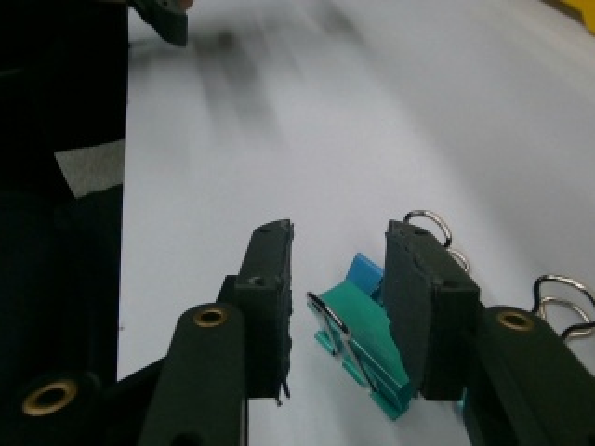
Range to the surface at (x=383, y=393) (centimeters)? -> 13.2
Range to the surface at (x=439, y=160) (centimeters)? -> 20.3
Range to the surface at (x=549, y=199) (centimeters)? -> 17.4
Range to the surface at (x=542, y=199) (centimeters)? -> 17.5
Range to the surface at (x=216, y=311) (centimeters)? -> 7.0
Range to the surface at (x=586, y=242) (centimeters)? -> 15.8
